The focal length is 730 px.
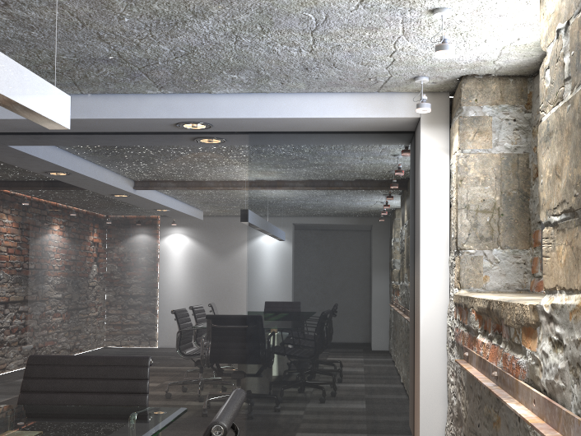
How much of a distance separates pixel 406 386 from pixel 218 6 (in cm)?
246

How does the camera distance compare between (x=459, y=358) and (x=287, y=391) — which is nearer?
(x=459, y=358)

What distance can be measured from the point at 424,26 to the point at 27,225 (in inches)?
110

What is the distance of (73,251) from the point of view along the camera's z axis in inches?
177

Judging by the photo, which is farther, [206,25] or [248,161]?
[248,161]

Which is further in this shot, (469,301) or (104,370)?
(469,301)

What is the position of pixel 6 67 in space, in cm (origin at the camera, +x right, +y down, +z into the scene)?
(-78, -41, 206)

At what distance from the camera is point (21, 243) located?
4.53m

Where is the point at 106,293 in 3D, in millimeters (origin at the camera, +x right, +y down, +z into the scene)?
(-1112, 458, 4454)

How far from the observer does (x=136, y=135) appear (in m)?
4.52

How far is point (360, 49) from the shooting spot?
326 cm

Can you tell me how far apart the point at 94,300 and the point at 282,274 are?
3.81 feet

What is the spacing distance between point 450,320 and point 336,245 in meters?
0.89

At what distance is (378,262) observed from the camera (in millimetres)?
4288

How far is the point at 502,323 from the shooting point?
93.2 inches

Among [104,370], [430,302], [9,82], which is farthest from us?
[430,302]

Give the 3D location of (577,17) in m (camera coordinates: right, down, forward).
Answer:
(0.64, -0.45, 1.64)

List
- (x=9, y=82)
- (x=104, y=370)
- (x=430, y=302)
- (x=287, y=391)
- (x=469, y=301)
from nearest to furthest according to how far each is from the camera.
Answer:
(x=9, y=82) → (x=104, y=370) → (x=469, y=301) → (x=430, y=302) → (x=287, y=391)

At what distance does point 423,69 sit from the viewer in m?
3.55

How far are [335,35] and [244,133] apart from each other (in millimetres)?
1467

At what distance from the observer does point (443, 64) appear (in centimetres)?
346

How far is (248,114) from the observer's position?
4.04m

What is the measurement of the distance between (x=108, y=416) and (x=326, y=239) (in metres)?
2.29
